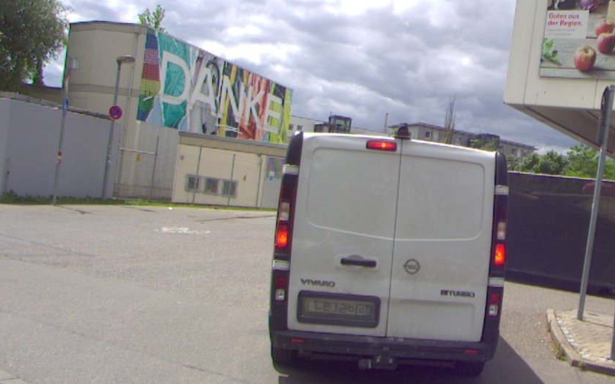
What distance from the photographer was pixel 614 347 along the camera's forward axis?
7139 mm

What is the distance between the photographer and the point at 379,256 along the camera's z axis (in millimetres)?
5386

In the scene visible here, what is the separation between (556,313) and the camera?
9.22m

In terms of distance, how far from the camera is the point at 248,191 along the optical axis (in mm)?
41808

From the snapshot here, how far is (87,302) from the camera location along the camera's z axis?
335 inches

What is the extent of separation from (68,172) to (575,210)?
50.1 feet

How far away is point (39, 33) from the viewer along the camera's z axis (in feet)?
167

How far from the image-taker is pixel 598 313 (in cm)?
1015

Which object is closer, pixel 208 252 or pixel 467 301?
pixel 467 301

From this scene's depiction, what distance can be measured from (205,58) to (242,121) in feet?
23.7

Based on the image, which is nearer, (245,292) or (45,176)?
(245,292)

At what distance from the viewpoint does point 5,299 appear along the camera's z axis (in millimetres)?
8369

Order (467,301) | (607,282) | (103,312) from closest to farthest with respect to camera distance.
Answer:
(467,301) → (103,312) → (607,282)

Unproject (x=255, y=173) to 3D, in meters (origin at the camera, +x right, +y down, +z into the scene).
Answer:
(-2.70, -0.97, 41.68)

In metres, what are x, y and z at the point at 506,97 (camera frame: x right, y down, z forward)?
(5.91, -2.78, 20.99)

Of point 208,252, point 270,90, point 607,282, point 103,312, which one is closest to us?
point 103,312

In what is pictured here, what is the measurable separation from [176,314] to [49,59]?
49780 mm

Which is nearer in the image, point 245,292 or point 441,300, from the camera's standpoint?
point 441,300

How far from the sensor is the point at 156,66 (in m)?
50.1

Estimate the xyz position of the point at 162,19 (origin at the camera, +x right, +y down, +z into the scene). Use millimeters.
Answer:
(-14801, -17764, 83043)

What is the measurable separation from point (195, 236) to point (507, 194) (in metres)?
11.7

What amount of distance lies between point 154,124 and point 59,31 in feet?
32.0

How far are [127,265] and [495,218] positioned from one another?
7.36 meters
